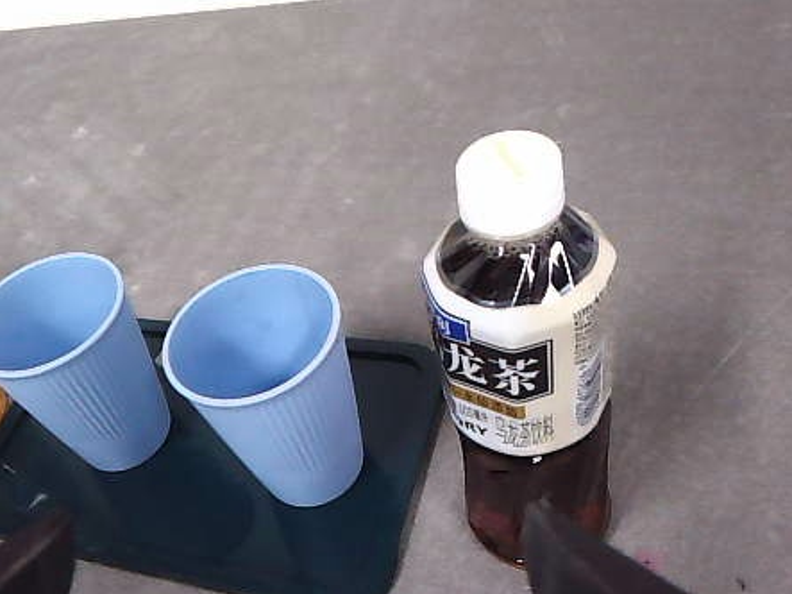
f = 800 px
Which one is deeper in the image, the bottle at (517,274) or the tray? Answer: the tray
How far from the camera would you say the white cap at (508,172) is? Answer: 232 millimeters
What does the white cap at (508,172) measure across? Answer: 30 millimeters
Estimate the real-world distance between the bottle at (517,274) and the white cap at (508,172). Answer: 31 millimeters
